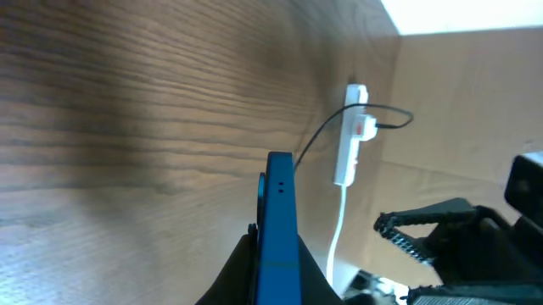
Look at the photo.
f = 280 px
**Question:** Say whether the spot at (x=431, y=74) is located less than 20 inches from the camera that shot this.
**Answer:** No

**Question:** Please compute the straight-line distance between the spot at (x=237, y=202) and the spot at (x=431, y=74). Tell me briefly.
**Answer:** 30.9 inches or so.

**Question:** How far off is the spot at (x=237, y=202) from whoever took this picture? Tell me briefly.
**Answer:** Around 12.2 inches.

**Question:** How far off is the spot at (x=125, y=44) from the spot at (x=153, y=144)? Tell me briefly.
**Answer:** 2.8 inches

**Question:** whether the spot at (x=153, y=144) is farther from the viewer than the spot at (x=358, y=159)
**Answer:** No

